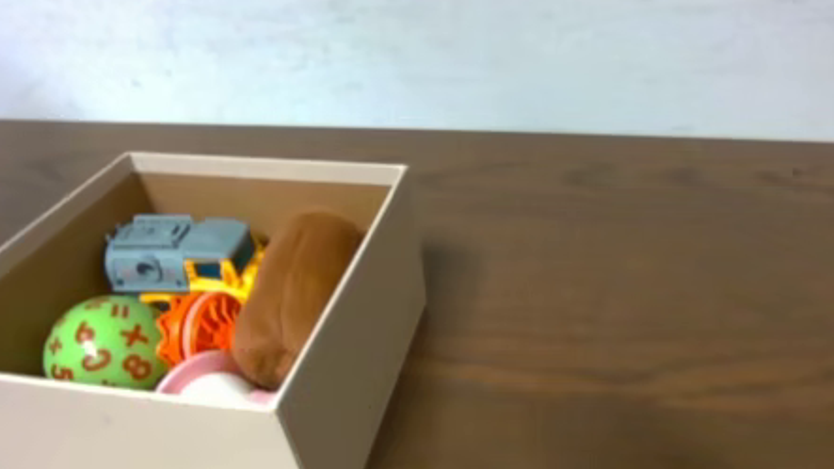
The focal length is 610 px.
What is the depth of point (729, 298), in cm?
41.8
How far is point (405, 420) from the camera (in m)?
0.35
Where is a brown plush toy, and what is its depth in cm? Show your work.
Location: (317, 240)
Endpoints: (243, 373), (331, 213)
Size in the image = sqrt((331 - 243)**2 + (373 - 213)**2) = 183 px
Real size ~ 9.7 cm
Depth = focal length * real size / size in the image = 610 * 9.7 / 183 = 32.3 cm
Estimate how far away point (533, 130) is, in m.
0.62
